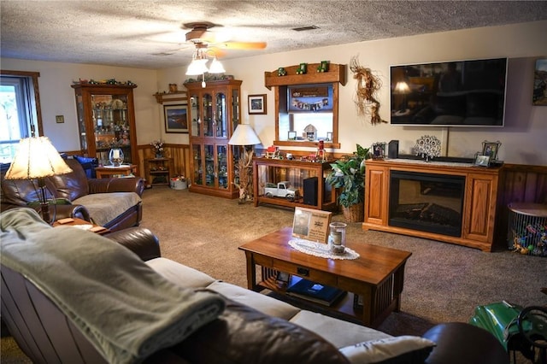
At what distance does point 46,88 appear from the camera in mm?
6188

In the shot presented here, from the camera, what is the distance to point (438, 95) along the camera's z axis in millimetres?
4273

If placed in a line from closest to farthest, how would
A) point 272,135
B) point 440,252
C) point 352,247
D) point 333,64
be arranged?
point 352,247, point 440,252, point 333,64, point 272,135

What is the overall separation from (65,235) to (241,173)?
4.88m

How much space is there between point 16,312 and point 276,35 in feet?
12.0

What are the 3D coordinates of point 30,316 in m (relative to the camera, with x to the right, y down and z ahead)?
(-0.93, 0.52, 1.49)

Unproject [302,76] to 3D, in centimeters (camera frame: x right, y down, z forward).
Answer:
(42, -149, 548)

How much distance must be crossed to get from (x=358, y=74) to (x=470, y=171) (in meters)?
1.92

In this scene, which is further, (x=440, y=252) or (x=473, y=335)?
(x=440, y=252)

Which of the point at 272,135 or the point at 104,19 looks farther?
the point at 272,135

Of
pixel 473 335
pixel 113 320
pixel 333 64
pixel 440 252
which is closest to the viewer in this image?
pixel 113 320

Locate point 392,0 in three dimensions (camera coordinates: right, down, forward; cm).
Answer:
(93, -142, 303)

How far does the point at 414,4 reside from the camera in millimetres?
3168

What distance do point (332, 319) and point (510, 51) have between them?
12.1 ft

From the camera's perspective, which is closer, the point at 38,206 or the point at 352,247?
the point at 352,247

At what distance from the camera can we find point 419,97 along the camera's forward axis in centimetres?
439

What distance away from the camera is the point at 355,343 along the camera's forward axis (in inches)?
62.6

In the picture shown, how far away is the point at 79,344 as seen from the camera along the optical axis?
120 cm

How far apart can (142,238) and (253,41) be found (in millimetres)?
2960

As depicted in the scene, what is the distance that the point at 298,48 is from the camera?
535 cm

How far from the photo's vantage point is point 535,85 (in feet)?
12.8

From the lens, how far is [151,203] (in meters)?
6.07

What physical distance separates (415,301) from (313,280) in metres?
0.93
